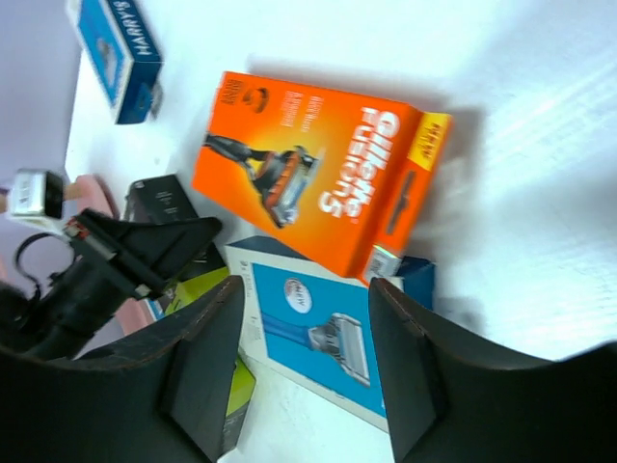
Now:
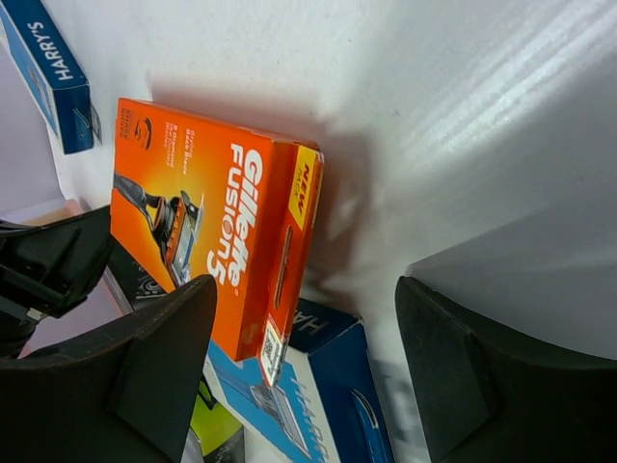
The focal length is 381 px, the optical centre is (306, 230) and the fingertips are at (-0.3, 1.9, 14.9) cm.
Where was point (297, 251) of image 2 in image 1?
[419, 188]
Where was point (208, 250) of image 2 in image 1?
[323, 191]
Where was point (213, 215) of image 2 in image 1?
[332, 163]
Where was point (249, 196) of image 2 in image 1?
[379, 146]
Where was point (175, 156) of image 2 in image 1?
[295, 118]
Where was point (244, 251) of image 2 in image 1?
[369, 189]
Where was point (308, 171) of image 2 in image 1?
[439, 128]
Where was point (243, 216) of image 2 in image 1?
[370, 162]
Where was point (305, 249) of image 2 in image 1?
[427, 186]
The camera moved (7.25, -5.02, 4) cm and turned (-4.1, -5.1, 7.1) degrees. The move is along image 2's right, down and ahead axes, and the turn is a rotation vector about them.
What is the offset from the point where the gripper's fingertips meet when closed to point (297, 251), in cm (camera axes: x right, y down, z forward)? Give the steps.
In image 1: (419, 188)
Lens distortion: small
Without the rotation = (419, 188) rotated by (4.1, 5.1, -7.1) degrees = (450, 142)
Parallax in x = 450 - 297 = 153 px
Pixels from centre = 450 - 306 = 144 px
Depth = (focal length · move right - pixels from centre · move ahead) / parallax = (381 · 7.25 - 144 · 4) / 153 = (2762.25 - 576) / 153 = 2186.25 / 153 = 14.3 cm
Right of the camera = (x - centre x) · depth / focal length = (297 - 306) · 14.3 / 381 = -0.3 cm
Down from the camera = (y - centre y) · depth / focal length = (251 - 230) · 14.3 / 381 = 0.8 cm
Offset = (right, down, depth) - fingertips = (-0.3, 0.8, 14.3) - (-0.3, 1.9, 14.9) = (0.0, -1.1, -0.6) cm
If I closed now, would that point be between the fingertips? maybe
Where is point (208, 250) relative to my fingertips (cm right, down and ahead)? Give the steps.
In image 1: (323, 191)
Lens distortion: small
Without the rotation = (323, 191) rotated by (4.1, 5.1, -7.1) degrees = (351, 159)
Parallax in x = 351 - 208 = 143 px
Pixels from centre = 351 - 306 = 45 px
Depth = (focal length · move right - pixels from centre · move ahead) / parallax = (381 · 7.25 - 45 · 4) / 143 = (2762.25 - 180) / 143 = 2582.25 / 143 = 18.1 cm
Right of the camera = (x - centre x) · depth / focal length = (208 - 306) · 18.1 / 381 = -4.7 cm
Down from the camera = (y - centre y) · depth / focal length = (250 - 230) · 18.1 / 381 = 1.0 cm
Offset = (right, down, depth) - fingertips = (-4.7, 1.0, 18.1) - (-0.3, 1.9, 14.9) = (-4.4, -0.9, 3.2) cm
If I closed now, would that point be between the fingertips? no
